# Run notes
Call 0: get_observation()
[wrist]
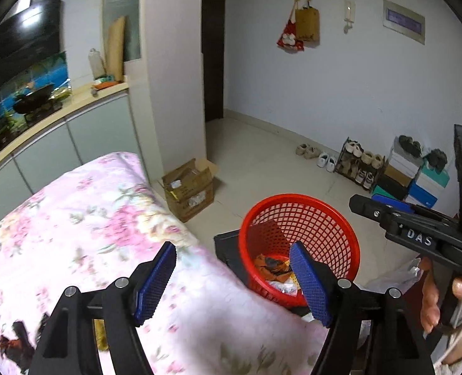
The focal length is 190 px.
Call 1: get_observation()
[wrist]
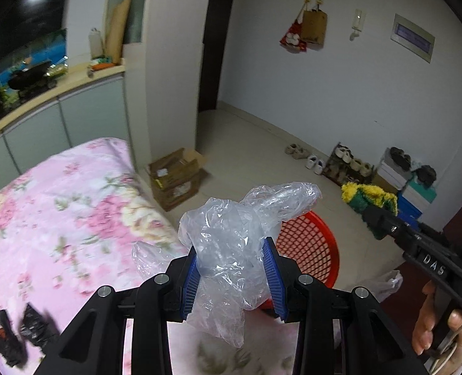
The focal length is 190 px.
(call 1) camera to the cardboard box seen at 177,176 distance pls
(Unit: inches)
40.0
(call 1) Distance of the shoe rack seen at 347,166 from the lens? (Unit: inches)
56.2
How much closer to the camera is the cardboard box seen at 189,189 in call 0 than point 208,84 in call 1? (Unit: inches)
39.5
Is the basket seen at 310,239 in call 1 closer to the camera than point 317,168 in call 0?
Yes.
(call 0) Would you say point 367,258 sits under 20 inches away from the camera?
No.
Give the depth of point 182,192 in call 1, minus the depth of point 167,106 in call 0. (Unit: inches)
10.6
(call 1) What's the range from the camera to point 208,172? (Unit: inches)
55.9
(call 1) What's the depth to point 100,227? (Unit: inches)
9.2
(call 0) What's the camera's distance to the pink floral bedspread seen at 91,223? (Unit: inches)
10.3
